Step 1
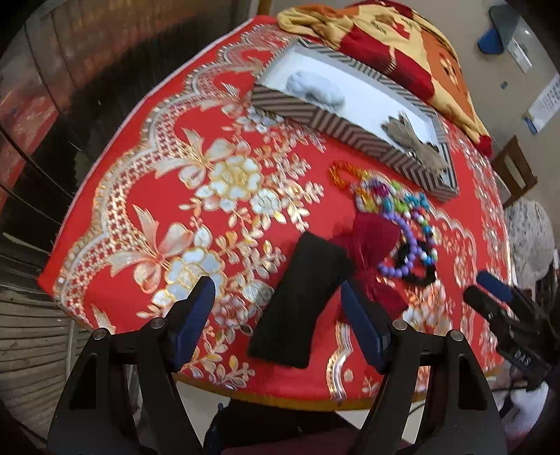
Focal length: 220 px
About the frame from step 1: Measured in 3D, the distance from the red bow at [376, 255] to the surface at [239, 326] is 0.137 m.
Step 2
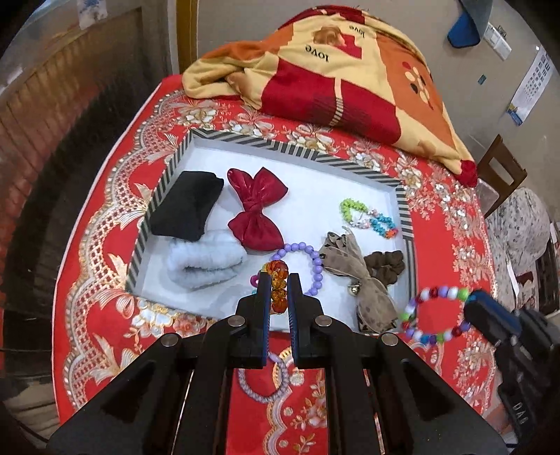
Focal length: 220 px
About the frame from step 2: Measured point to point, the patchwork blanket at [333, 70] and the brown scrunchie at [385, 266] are 0.384 m apart.
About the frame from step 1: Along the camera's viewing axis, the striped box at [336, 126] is 0.229 m out.
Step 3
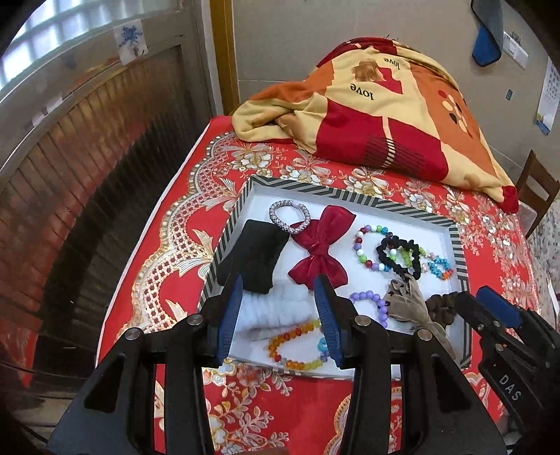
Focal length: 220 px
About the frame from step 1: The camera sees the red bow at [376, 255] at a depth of 0.186 m.
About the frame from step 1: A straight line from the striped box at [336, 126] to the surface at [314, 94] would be 0.055 m long.
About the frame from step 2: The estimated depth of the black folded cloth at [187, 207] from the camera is 0.191 m.
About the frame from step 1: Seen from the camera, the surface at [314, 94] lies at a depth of 0.234 m.
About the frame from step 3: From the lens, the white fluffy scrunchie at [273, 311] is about 0.189 m away.
